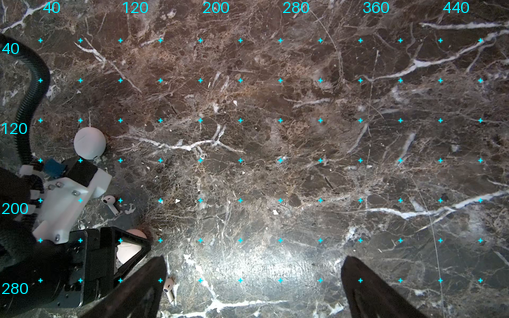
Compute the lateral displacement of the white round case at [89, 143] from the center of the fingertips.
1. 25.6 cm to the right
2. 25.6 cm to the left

2. 25.6 cm to the left

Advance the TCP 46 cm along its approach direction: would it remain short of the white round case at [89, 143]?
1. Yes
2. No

2. No

